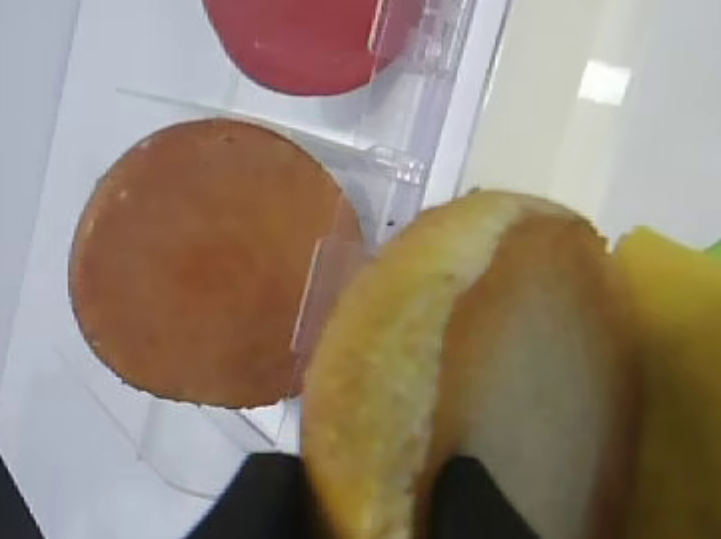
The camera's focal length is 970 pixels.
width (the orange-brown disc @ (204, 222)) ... 7 centimetres
